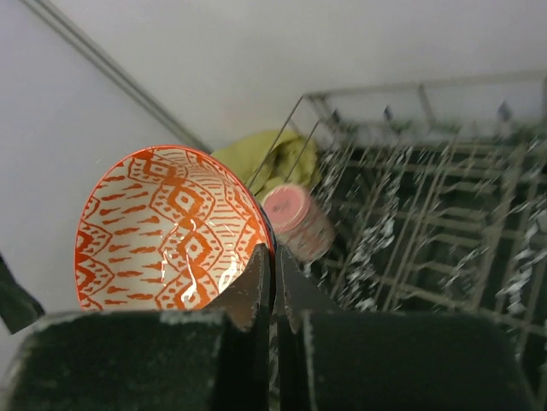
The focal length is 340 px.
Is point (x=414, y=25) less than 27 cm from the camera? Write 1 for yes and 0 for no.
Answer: 0
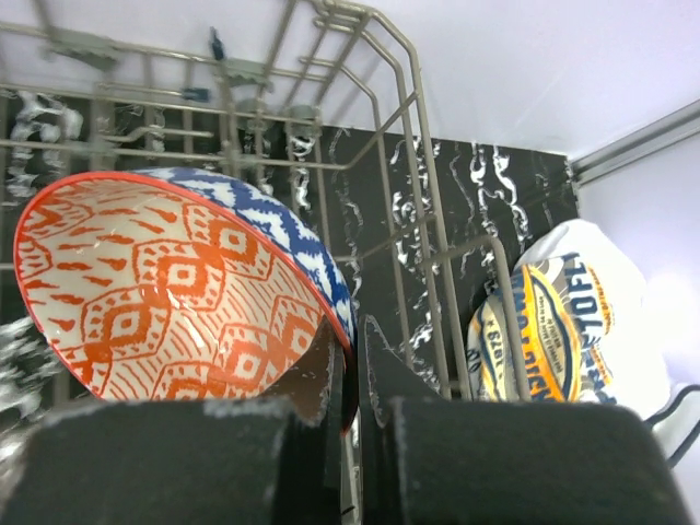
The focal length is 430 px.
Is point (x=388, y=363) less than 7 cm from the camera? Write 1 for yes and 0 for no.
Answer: 0
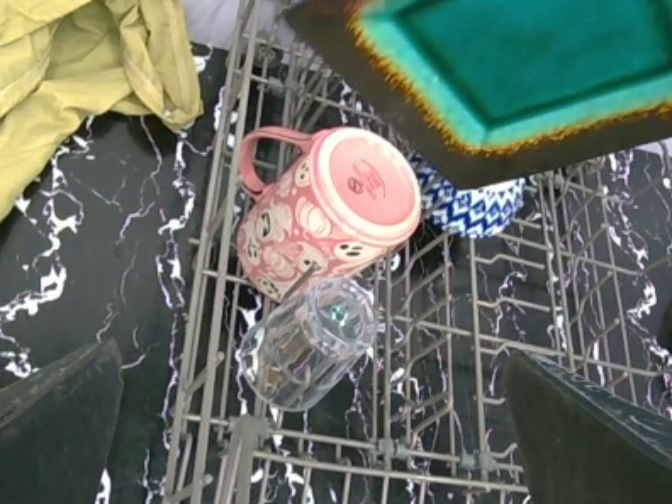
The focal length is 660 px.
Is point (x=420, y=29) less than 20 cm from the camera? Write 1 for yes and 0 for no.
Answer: 0
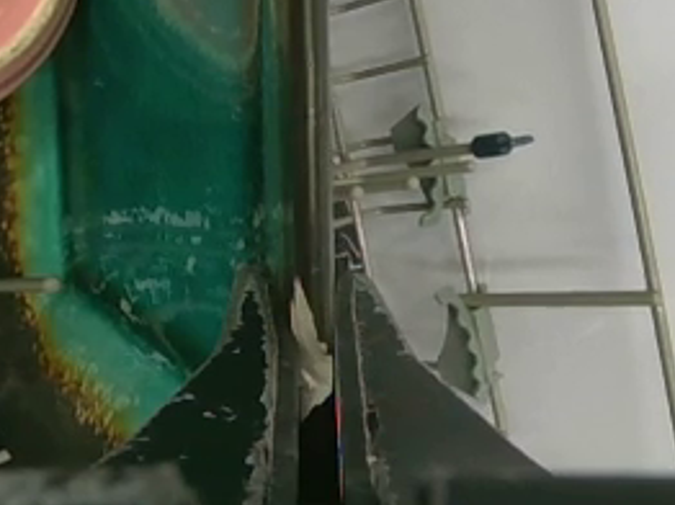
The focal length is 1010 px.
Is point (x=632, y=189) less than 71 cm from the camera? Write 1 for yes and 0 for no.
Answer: 1
